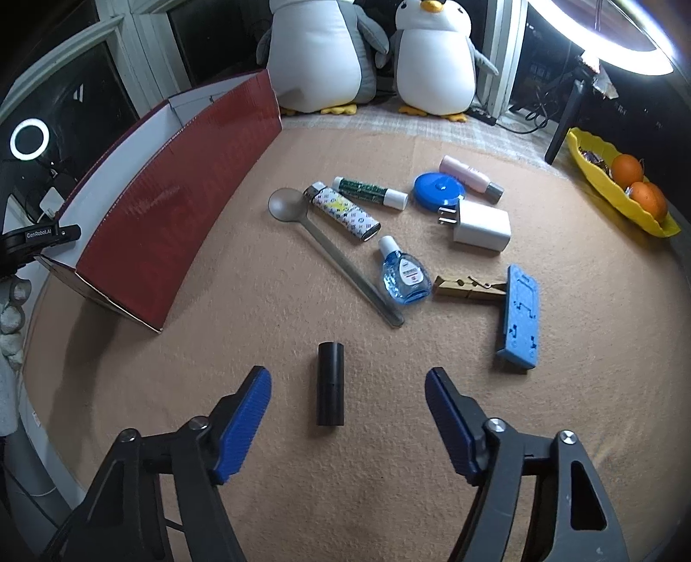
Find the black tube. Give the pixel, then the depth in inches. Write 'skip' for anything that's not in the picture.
[331, 384], 6.1 in
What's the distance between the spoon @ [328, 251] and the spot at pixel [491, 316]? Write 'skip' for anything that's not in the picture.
5.4 in
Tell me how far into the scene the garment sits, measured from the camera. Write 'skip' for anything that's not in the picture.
skip
